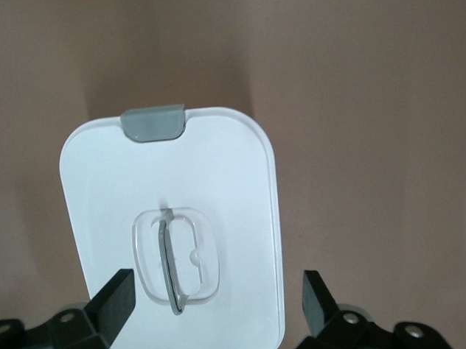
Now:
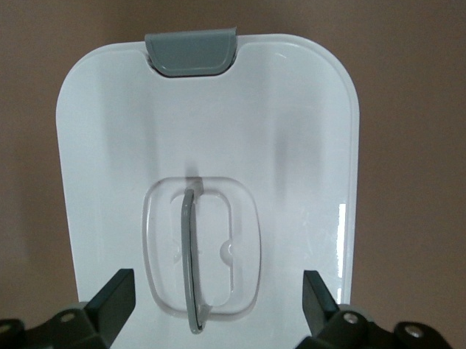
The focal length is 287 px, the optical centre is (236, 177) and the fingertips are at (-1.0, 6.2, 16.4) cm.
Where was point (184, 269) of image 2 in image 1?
[164, 273]
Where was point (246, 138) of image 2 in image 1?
[198, 180]
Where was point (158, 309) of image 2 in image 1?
[150, 301]
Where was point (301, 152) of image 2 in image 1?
[237, 187]
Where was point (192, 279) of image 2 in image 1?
[170, 278]
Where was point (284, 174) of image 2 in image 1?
[227, 202]
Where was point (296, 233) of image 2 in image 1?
[240, 241]
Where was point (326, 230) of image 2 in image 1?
[260, 237]
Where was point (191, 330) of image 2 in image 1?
[173, 312]
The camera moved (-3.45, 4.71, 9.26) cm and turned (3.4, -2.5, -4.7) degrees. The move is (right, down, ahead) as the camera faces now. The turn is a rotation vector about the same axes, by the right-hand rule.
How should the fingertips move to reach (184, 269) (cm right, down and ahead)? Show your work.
Match in image 1: (164, 273)
Lens distortion: small, but the parallax is too slight for a reliable depth
Estimated depth ≈ 22.8 cm
Right of the camera = (x − centre x) × depth / focal length = (184 − 236) × 22.8 / 287 = -4.1 cm
Down from the camera = (y − centre y) × depth / focal length = (269 − 177) × 22.8 / 287 = 7.3 cm
From the fingertips = (right, down, depth) − fingertips = (-4.1, 7.3, 22.8) − (-1.0, 6.2, 16.4) = (-3.1, 1.1, 6.4) cm
Would closing now pinch that exact spot? no
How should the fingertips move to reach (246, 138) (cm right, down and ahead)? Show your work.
Match in image 1: (198, 180)
Lens distortion: small
Without the rotation = (198, 180) rotated by (-3.4, 2.5, 4.7) degrees = (210, 194)
Parallax in y = 194 − 138 = 56 px
Pixels from centre = 194 − 177 = 17 px
Depth = (focal length × move down − pixels from centre × move ahead) / parallax = (287 × 4.71 − 17 × 9.26) / 56 = (1351.77 − 157.42) / 56 = 1194.35 / 56 = 21.3 cm
Right of the camera = (x − centre x) × depth / focal length = (246 − 236) × 21.3 / 287 = 0.7 cm
Down from the camera = (y − centre y) × depth / focal length = (138 − 177) × 21.3 / 287 = -2.9 cm
From the fingertips = (right, down, depth) − fingertips = (0.7, -2.9, 21.3) − (-1.0, 6.2, 16.4) = (1.7, -9.1, 4.9) cm
Would closing now pinch that exact spot? no
